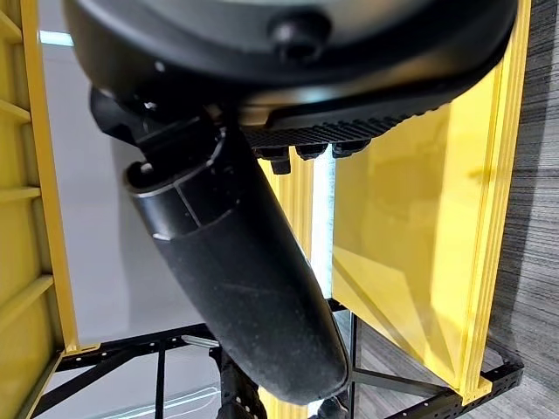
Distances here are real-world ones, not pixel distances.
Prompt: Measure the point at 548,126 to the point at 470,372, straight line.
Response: about 19.3 inches

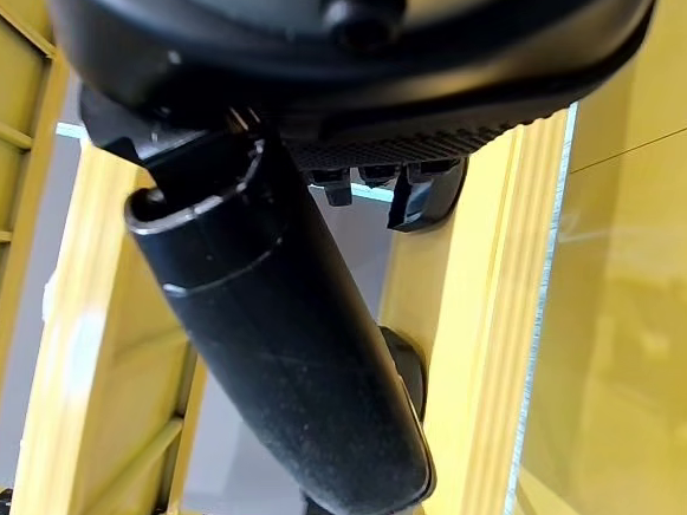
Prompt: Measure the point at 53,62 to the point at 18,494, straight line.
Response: about 27.5 inches

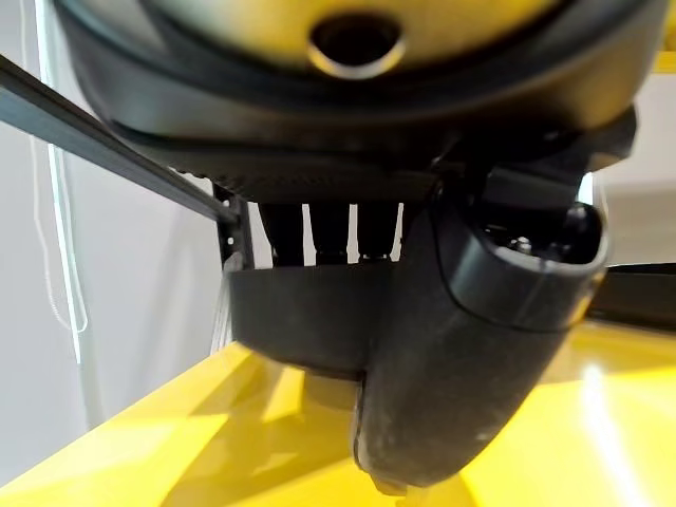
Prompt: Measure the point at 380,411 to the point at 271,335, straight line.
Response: about 1.6 inches

